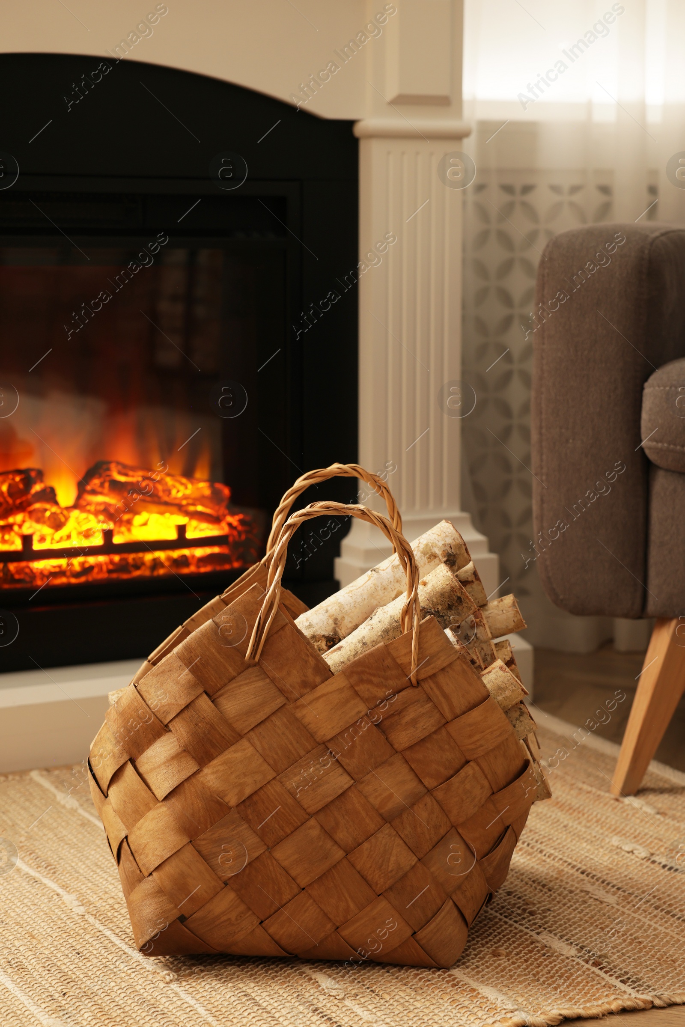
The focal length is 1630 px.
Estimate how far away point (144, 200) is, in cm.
198.7
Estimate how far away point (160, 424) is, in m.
2.063
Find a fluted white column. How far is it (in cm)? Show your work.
Location: (410, 333)
Opposite edges: (406, 119), (414, 534)
Size in the image = √((414 − 406)² + (534 − 119)²) = 415 px
Physical size ≈ 53.5 cm
Distance from the camera = focal length × physical size / size in the image = 1630 × 53.5 / 415 = 210.1 cm
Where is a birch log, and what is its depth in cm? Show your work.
Location: (380, 587)
Opposite edges: (306, 634), (460, 535)
Size in the image = √((460 − 306)² + (634 − 535)²) = 183 px
Physical size ≈ 16.1 cm
Distance from the camera = focal length × physical size / size in the image = 1630 × 16.1 / 183 = 143.4 cm
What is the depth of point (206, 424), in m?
2.089
